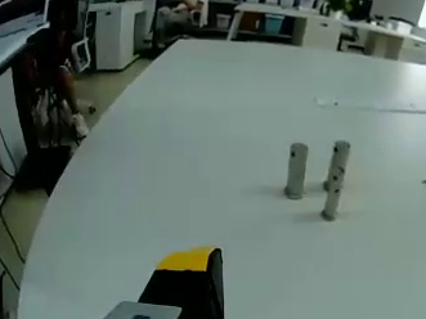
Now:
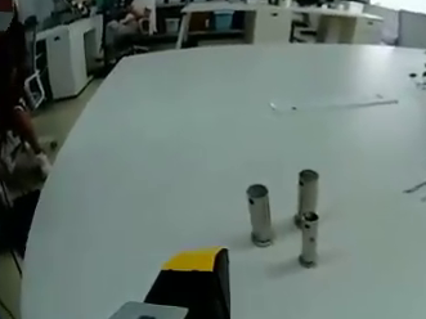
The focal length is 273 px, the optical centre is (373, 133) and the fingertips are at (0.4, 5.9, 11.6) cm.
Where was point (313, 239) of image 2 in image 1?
[337, 197]
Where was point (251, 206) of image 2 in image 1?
[291, 159]
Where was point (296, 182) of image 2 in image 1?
[331, 151]
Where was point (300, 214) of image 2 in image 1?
[329, 177]
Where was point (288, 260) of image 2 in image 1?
[312, 212]
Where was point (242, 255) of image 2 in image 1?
[272, 204]
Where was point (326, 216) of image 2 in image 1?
[349, 189]
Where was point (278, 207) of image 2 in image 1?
[311, 174]
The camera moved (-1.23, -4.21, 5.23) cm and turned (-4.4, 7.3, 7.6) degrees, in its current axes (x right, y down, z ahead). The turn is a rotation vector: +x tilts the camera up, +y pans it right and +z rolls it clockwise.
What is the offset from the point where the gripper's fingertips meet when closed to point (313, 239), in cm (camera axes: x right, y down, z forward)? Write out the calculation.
In image 1: (337, 197)
Lens distortion: too large to triangulate
Estimated depth ≈ 21.2 cm
Right of the camera ≈ -5.0 cm
Down from the camera ≈ 8.9 cm
From the fingertips = (right, down, depth) − fingertips = (-5.0, 8.9, 21.2) − (0.4, 5.9, 11.6) = (-5.4, 3.0, 9.6) cm
Between the fingers? no
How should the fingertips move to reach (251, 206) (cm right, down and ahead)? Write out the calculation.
In image 1: (291, 159)
Lens distortion: too large to triangulate
Estimated depth ≈ 21.2 cm
Right of the camera ≈ -10.5 cm
Down from the camera ≈ 6.3 cm
From the fingertips = (right, down, depth) − fingertips = (-10.5, 6.3, 21.2) − (0.4, 5.9, 11.6) = (-10.9, 0.4, 9.6) cm
Between the fingers? no
